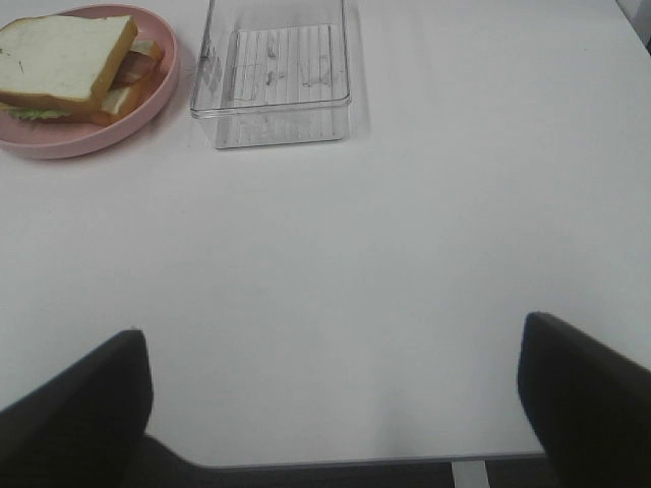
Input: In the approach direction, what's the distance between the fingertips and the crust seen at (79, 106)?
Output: 0.353 m
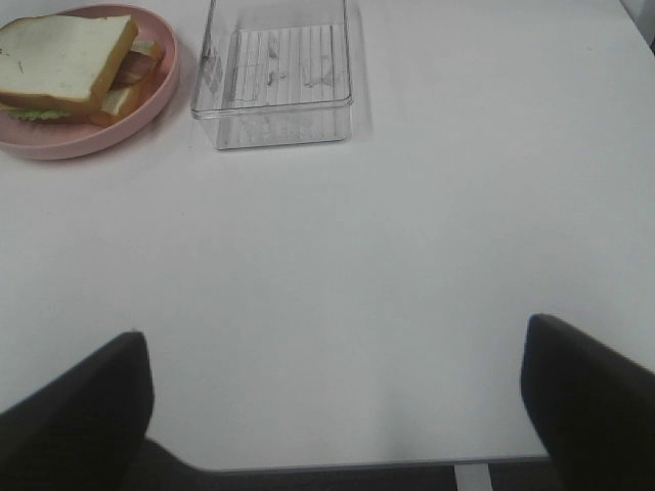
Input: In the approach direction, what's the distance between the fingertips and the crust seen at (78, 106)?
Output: 0.352 m
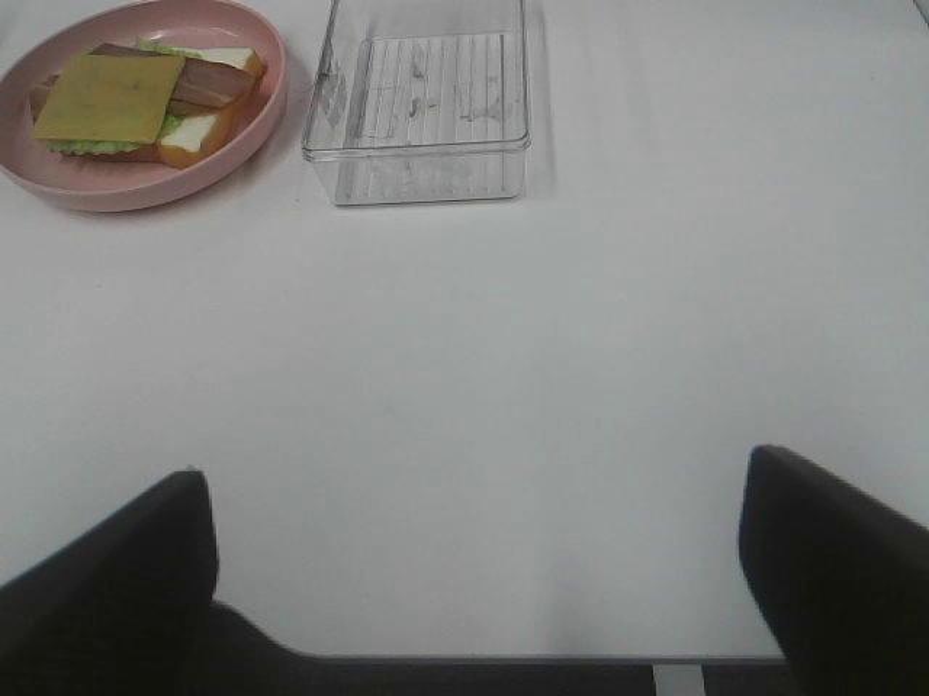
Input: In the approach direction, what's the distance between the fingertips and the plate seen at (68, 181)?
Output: 0.374 m
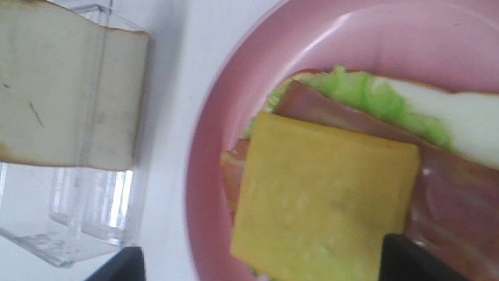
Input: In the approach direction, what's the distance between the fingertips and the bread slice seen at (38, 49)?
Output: 0.173 m
